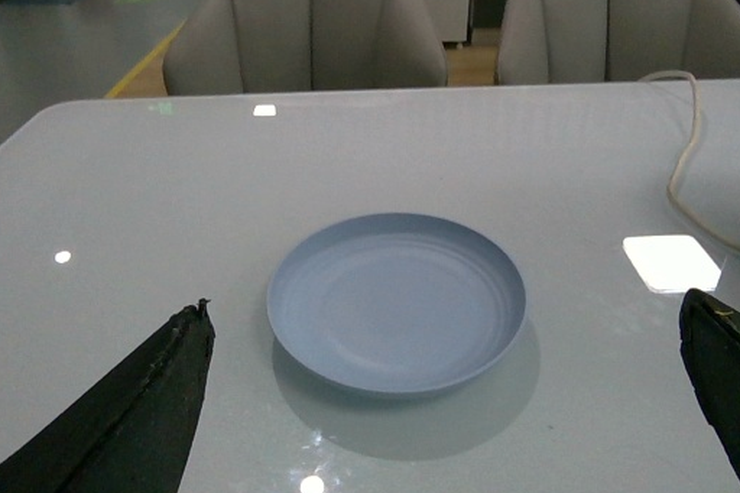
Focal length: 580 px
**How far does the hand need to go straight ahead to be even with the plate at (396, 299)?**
27.9 centimeters

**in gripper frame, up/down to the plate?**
25.4 centimeters down

